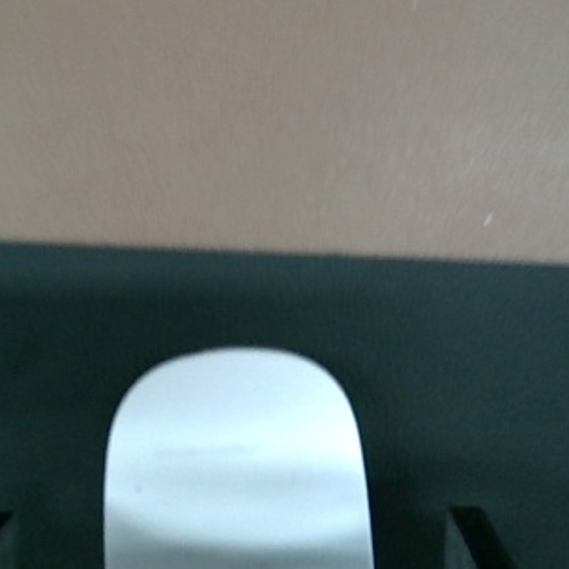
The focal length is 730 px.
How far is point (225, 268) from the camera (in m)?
0.170
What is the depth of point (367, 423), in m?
0.170
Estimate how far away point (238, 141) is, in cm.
16.8
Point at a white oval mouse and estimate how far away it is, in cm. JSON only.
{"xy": [240, 523], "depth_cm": 15.7}
